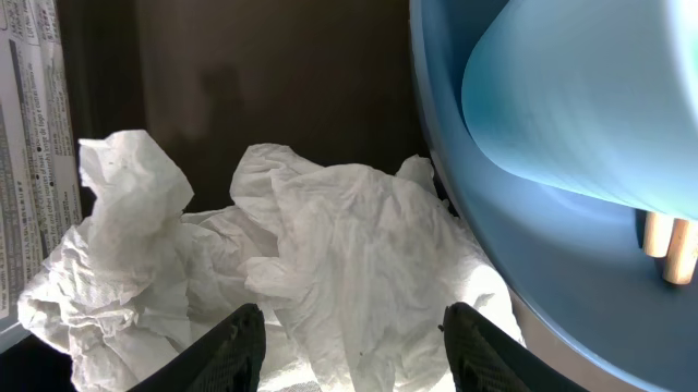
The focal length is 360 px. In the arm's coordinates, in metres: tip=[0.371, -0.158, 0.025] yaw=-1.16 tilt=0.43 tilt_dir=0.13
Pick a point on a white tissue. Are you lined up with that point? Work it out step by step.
White tissue: at (295, 237)
Where the gripper would land: (345, 311)
Gap right in the image ≈ -0.015 m
Gap up in the image ≈ 0.021 m
Image right, in the arm's axes = (cos(yaw), sin(yaw)) = (cos(-1.16), sin(-1.16)) = (0.399, -0.917)
Image up, in the arm's axes = (-sin(yaw), cos(yaw)) = (0.917, 0.399)
Move = gap right × image right + gap up × image up = -0.015 × (0.399, -0.917) + 0.021 × (0.917, 0.399) = (0.013, 0.022) m
Goal = tip + move = (0.371, -0.158) + (0.013, 0.022) = (0.384, -0.136) m
Distance to move = √(0.013² + 0.022²) = 0.026 m
Lined up (within 0.02 m)? 0.026 ≥ 0.02, so no
